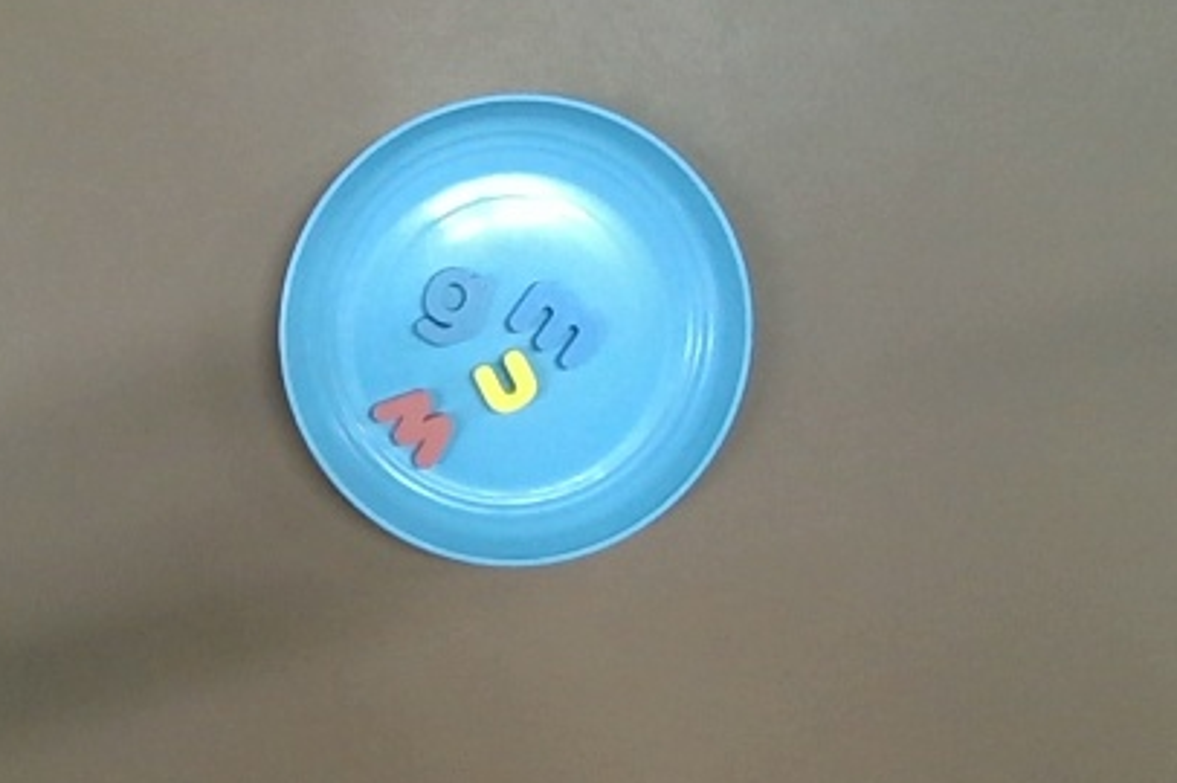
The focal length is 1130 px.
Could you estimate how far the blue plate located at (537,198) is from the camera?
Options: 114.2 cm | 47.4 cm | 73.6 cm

47.4 cm

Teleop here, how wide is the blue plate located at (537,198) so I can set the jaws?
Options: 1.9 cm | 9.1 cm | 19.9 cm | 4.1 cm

19.9 cm

